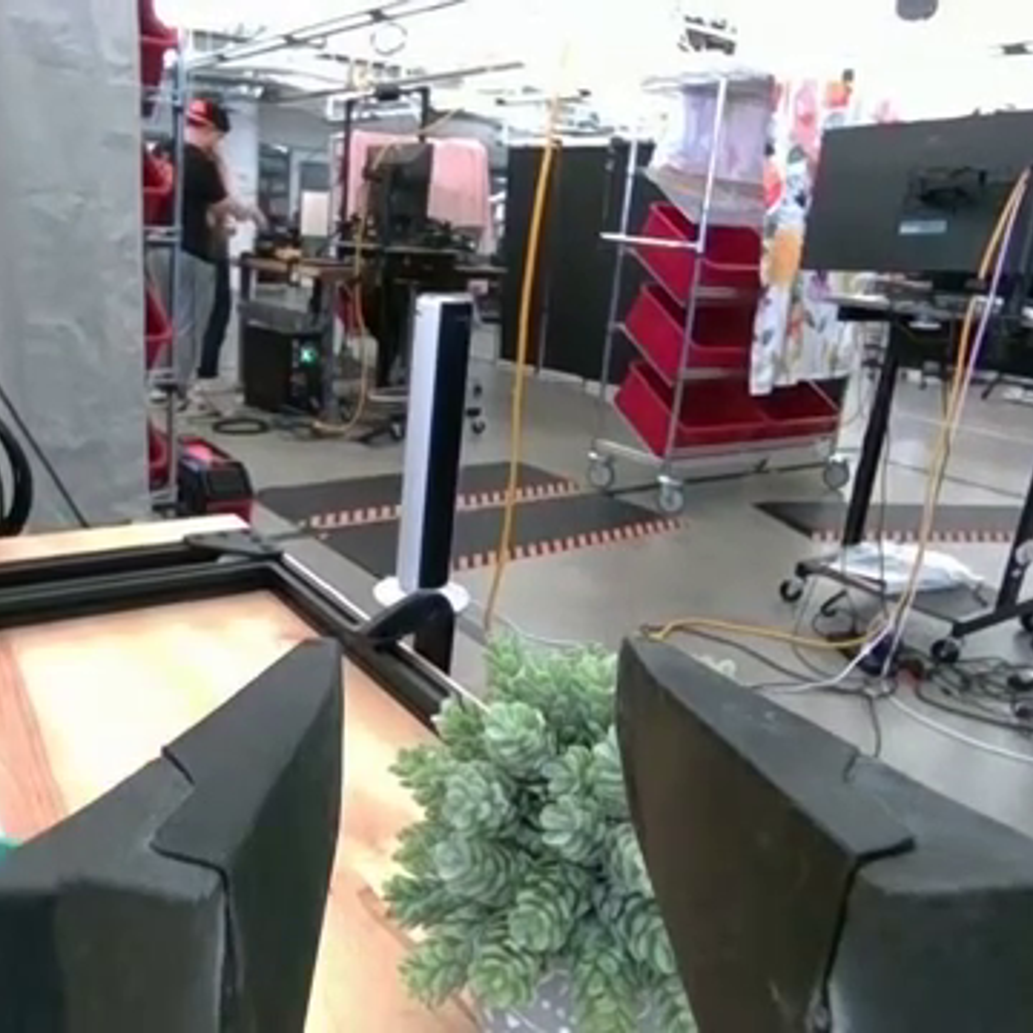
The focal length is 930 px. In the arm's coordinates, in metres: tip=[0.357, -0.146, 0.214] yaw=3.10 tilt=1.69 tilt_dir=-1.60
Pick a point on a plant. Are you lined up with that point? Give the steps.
Plant: pixel (532, 819)
Where the gripper would land if lowered straight down: below the picture
Error right in the picture ≈ 0.036 m
Error up in the picture ≈ 0.140 m
Picture right, in the arm's axes = (cos(yaw), sin(yaw)) = (cos(3.10), sin(3.10)) = (-0.999, 0.042)
Picture up, in the arm's axes = (-sin(yaw), cos(yaw)) = (-0.042, -0.999)
Move = error right × picture right + error up × picture up = 0.036 × (-0.999, 0.042) + 0.140 × (-0.042, -0.999) = (-0.042, -0.138) m
Target = tip + move = (0.357, -0.146) + (-0.042, -0.138) = (0.315, -0.284) m
Length of the move = √((-0.042)² + (-0.138)²) = 0.144 m
Lined up (within 0.02 m)? 0.144 ≥ 0.02, so no
